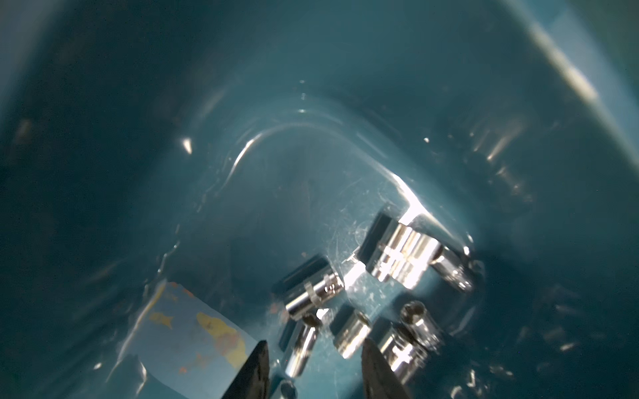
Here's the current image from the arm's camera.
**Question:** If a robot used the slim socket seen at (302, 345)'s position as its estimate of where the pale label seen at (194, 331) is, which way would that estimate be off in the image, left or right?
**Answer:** right

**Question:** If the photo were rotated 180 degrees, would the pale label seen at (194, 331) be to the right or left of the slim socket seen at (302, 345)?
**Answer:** right

